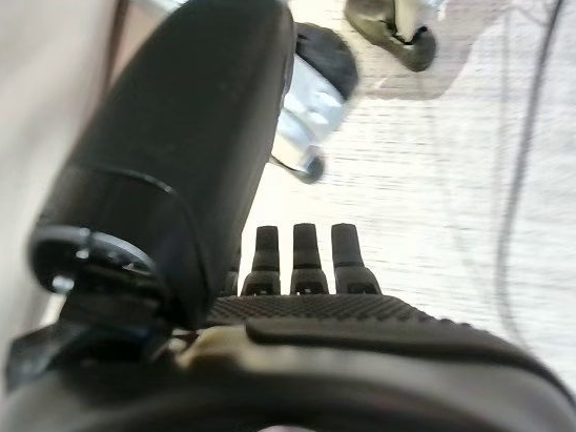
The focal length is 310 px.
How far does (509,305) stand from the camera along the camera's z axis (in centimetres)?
57.5

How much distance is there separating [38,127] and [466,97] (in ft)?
2.107

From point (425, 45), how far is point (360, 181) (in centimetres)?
24.2

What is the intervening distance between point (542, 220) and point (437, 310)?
22.5 cm

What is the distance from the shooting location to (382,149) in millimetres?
593

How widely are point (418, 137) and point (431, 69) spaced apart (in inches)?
4.63

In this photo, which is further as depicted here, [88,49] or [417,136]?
[417,136]

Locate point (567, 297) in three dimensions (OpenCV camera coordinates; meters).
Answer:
(0.456, 0.135, 0.566)

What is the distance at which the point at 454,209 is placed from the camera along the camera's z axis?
1.910 feet

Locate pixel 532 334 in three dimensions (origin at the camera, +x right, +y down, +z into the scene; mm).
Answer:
(407, 199, 572)

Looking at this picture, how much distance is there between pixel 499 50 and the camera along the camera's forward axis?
1.880ft

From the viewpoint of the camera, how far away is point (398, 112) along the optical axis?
1.936 ft

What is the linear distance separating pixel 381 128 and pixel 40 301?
0.591 metres

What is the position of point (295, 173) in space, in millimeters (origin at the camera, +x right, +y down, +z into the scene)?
(14, -80, 605)

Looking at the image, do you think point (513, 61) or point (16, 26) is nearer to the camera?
point (16, 26)

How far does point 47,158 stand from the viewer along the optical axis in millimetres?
351

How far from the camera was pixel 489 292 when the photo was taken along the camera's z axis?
578 millimetres

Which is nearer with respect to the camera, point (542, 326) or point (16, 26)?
point (16, 26)

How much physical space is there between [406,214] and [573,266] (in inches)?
10.66

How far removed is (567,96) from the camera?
0.562 metres

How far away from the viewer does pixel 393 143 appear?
591 mm
